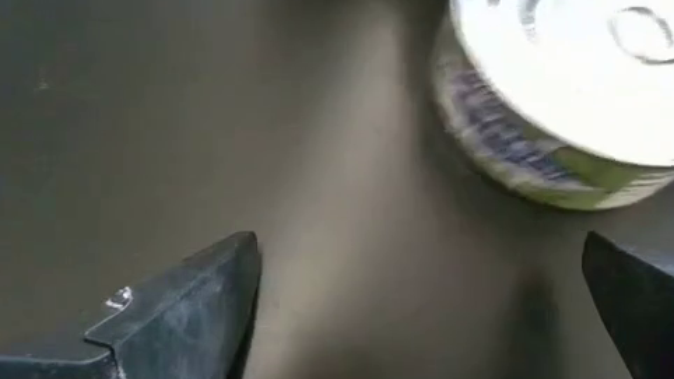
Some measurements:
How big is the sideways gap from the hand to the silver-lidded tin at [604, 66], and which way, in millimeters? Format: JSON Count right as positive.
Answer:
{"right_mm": 45}
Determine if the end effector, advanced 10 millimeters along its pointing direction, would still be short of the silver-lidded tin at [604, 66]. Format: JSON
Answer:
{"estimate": true}
